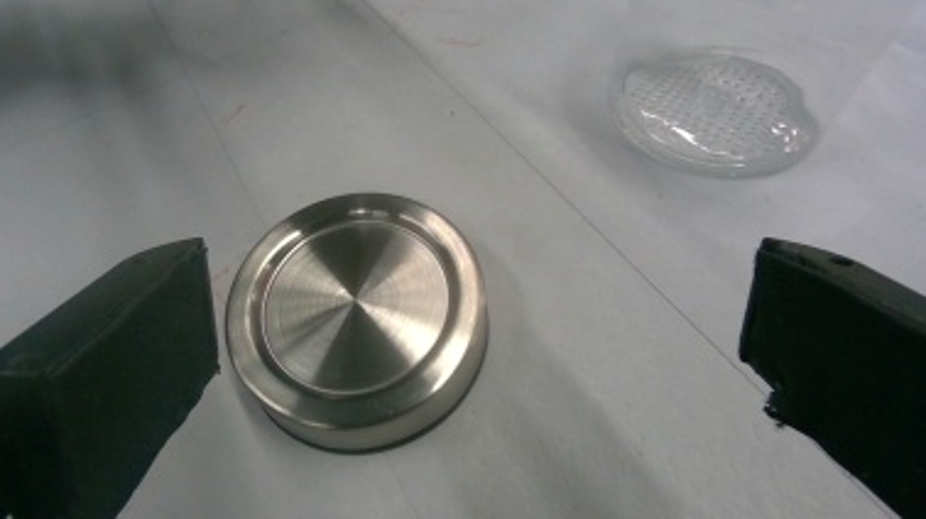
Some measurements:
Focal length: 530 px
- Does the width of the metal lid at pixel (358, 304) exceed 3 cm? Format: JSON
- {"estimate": true}
